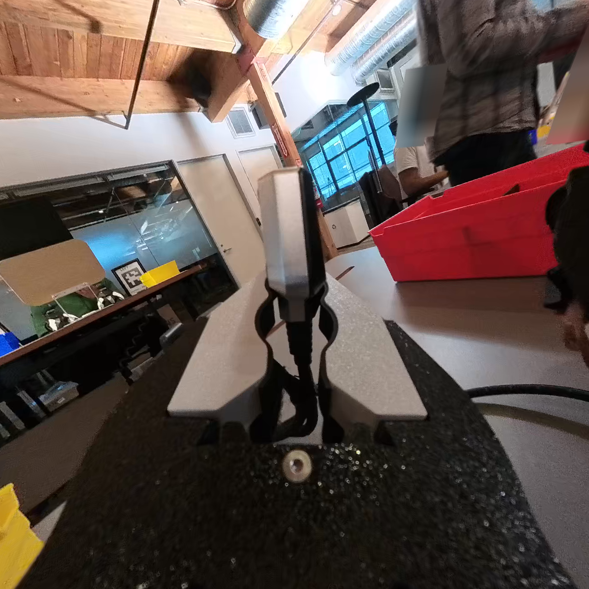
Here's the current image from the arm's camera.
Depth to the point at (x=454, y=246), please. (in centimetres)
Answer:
33.3
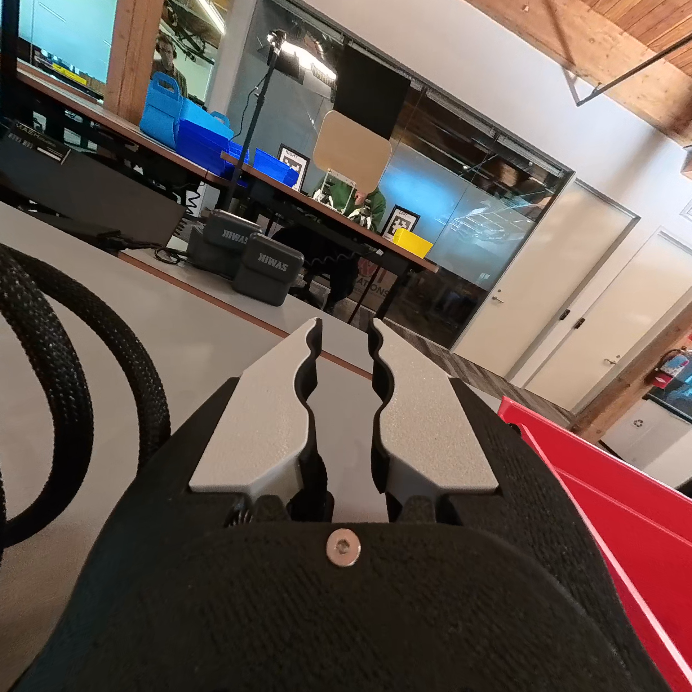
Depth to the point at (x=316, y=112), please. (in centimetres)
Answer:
318.9
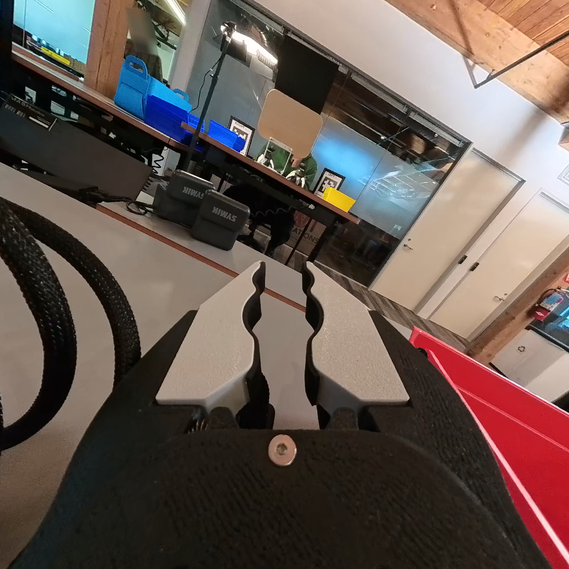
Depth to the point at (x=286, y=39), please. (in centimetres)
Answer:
110.5
